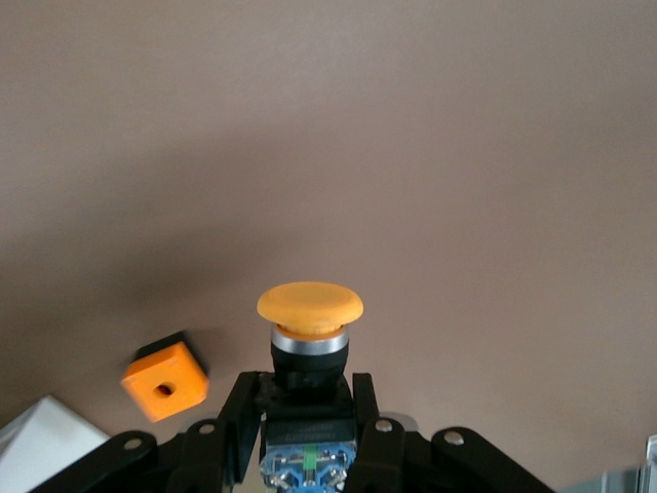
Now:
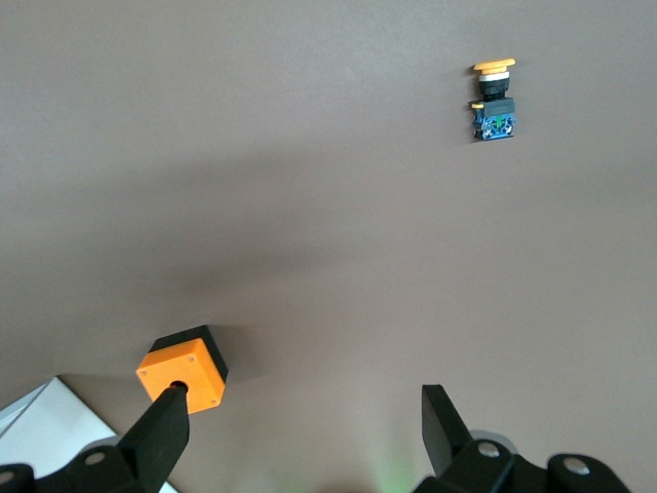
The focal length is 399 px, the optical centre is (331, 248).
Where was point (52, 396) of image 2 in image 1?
[46, 413]
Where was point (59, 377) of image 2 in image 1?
[51, 394]
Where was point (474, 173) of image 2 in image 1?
[411, 168]
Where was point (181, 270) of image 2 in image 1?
[154, 283]
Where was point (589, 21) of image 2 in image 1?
[495, 26]
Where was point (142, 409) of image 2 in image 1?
[133, 413]
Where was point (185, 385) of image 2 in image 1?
[168, 388]
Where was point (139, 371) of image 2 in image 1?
[125, 380]
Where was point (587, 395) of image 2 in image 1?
[534, 352]
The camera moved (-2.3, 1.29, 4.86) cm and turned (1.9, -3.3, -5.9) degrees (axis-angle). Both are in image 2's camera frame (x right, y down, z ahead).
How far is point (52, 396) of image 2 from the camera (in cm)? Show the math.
In image 1: (46, 413)
Lens distortion: small
With the camera's turn undone = (46, 413) rotated by (-1.9, 3.3, 5.9) degrees = (61, 393)
Shift in x = 61 - 52 = 9 px, too small to triangulate
Depth ~ 48.8 cm
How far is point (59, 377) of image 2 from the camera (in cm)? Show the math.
In image 1: (51, 394)
Lens distortion: small
With the camera's turn undone = (51, 394) rotated by (-1.9, 3.3, 5.9) degrees = (68, 375)
Shift in x = 68 - 59 = 9 px, too small to triangulate
Depth ~ 50.9 cm
